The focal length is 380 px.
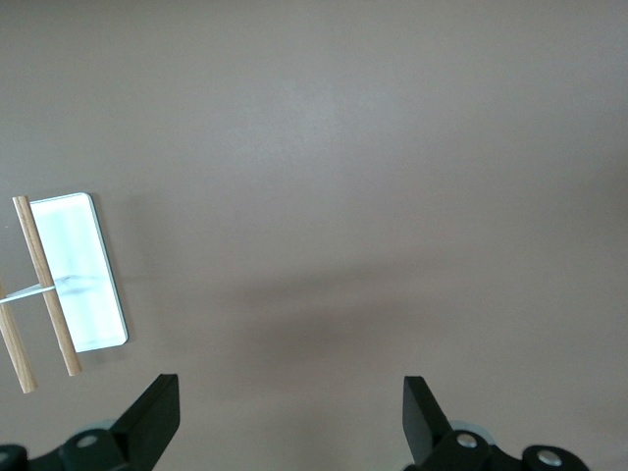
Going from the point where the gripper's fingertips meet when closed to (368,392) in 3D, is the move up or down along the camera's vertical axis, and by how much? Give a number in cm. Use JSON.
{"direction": "down", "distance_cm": 18.2}

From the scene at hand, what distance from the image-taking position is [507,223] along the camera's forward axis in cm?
56.0

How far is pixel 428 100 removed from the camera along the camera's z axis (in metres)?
0.535

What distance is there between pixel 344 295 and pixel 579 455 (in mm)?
470

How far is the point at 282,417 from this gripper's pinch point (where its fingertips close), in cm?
50.3

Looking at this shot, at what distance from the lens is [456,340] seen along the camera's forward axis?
589mm

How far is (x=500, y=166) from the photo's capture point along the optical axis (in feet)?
1.796

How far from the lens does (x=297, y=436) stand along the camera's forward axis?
0.617 meters

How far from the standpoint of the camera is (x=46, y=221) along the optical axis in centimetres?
56.5

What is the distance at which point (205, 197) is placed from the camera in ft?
1.835

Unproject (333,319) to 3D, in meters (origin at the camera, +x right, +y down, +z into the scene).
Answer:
(0.025, 0.122, 0.586)

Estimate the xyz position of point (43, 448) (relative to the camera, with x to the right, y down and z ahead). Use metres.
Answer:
(-0.451, 0.345, 0.623)

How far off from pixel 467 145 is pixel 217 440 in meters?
0.604

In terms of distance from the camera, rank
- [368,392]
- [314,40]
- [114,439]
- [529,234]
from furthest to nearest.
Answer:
1. [368,392]
2. [529,234]
3. [314,40]
4. [114,439]

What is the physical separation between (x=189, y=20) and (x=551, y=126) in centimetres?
53.1

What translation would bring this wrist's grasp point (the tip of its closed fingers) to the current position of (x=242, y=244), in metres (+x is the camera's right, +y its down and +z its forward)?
(-0.101, -0.055, 0.405)

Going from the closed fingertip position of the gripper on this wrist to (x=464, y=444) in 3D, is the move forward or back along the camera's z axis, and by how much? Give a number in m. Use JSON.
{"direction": "back", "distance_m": 0.063}

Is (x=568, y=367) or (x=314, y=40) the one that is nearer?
(x=314, y=40)

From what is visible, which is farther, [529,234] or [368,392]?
[368,392]

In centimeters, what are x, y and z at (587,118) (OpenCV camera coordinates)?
(38.4, -17.3, 53.6)

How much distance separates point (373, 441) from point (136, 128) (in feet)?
1.991

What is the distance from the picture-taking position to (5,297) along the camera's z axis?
0.451 meters

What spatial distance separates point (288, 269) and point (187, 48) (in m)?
0.344

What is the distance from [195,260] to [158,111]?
0.728 ft

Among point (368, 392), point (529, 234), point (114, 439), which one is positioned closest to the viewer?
point (114, 439)

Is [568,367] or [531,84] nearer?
[531,84]

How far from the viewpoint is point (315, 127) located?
542mm
